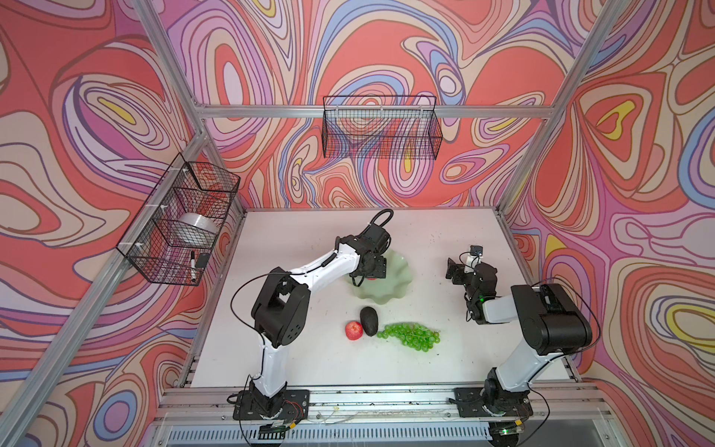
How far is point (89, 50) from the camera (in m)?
0.567
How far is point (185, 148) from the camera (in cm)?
88.1
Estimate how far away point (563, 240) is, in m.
0.902
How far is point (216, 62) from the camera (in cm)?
81.9
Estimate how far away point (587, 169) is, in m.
0.805
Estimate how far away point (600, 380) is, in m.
0.766
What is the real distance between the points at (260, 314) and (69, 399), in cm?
39.4
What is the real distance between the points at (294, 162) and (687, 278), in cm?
114.5
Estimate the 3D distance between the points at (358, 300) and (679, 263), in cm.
76.8
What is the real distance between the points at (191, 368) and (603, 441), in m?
1.155
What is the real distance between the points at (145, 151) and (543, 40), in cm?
115.2
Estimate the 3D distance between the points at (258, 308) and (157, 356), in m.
0.460
